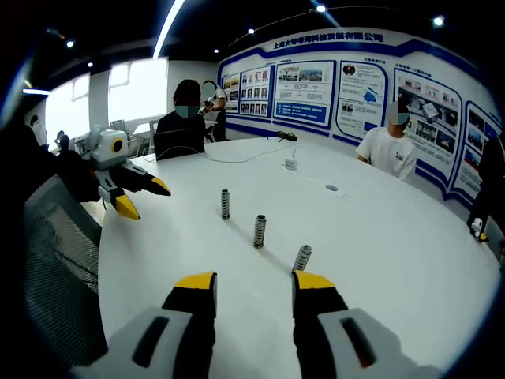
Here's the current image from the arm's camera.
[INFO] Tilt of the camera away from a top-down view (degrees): 62 degrees
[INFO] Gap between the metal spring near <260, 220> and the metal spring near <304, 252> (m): 0.064 m
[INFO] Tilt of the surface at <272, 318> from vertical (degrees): 90 degrees
